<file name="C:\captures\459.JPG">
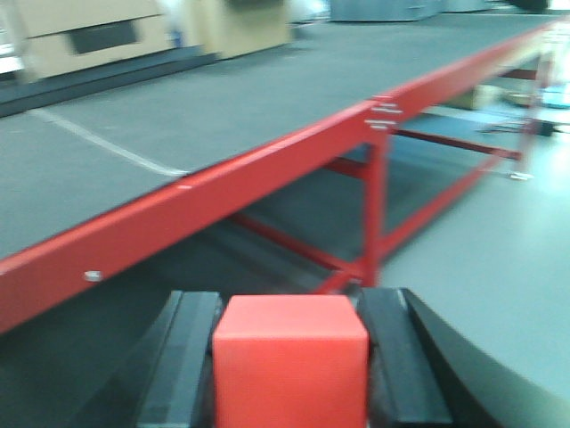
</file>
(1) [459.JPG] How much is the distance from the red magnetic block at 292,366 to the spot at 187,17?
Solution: 176cm
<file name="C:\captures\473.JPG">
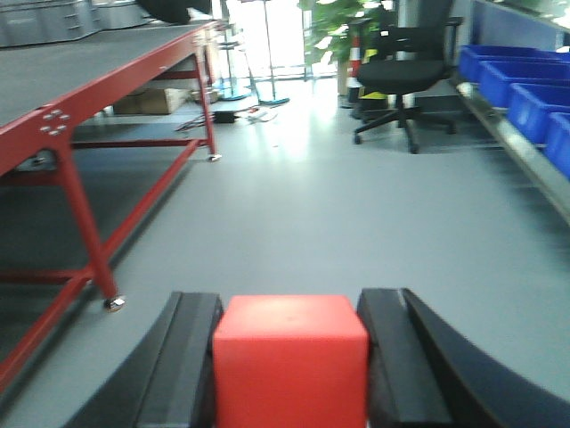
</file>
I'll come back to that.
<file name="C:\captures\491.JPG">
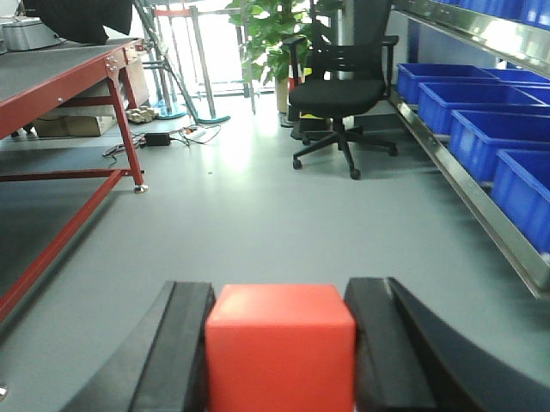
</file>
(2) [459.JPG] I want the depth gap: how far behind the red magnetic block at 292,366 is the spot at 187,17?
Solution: 157cm
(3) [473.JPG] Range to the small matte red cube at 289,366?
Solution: 9cm
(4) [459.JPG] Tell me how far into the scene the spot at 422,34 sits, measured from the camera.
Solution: 185cm
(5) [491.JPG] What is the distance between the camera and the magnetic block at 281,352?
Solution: 9cm
